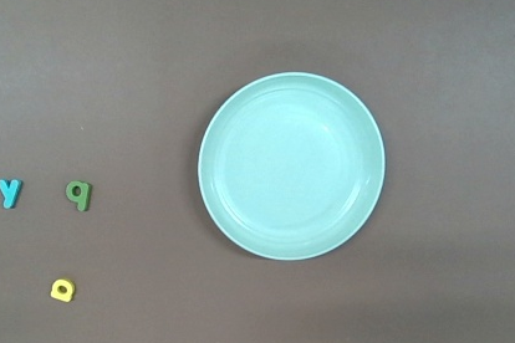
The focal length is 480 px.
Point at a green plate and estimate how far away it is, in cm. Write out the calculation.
Pixel: (291, 165)
Edge pixels: (291, 72), (291, 260)
Size in pixels = 260 − 72 = 188 px
Actual size ≈ 20.0 cm
Distance from the camera = focal length × actual size ÷ size in pixels = 480 × 20.0 ÷ 188 = 51.1 cm
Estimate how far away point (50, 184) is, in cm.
54.6
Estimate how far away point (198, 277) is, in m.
0.565
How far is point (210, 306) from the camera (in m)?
0.572
